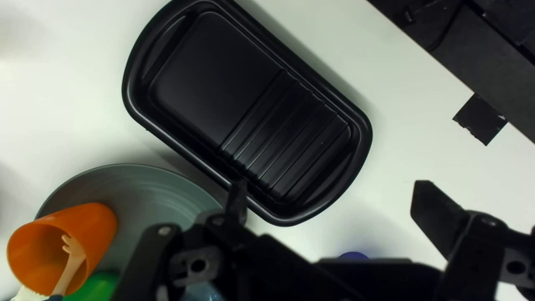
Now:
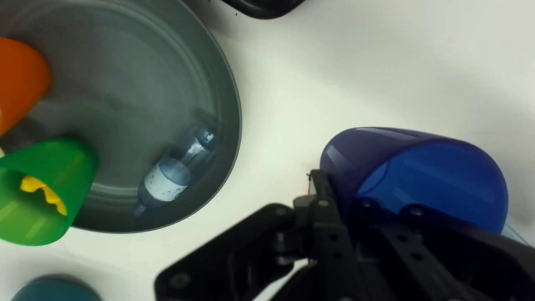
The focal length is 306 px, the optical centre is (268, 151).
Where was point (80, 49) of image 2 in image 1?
[142, 214]
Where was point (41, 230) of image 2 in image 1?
out of view
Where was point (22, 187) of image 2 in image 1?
out of view
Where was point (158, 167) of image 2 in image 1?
out of view
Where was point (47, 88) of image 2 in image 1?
[110, 237]
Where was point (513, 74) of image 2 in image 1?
hidden
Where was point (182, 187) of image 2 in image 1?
out of view
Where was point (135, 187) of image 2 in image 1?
out of view
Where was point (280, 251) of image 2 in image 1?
on the gripper
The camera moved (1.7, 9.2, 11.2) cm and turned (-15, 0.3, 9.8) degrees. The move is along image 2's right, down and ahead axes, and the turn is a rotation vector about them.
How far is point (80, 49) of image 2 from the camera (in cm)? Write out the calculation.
Same point in image 1: (142, 214)
Lens distortion: small
Corrected for the turn = (142, 214) rotated by (15, -0.3, -9.8) degrees = (149, 153)
Shift in y = 153 - 49 = 104 px
Pixels from centre = 153 - 151 = 2 px
Depth = (focal length * move down - pixels from centre * move ahead) / shift = (306 * 9.2 - 2 * 11.2) / 104 = (2815.2 - 22.4) / 104 = 2792.8 / 104 = 26.9 cm
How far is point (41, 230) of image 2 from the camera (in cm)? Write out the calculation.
Same point in image 1: out of view, so can't triangulate
Depth ~ 26.9 cm
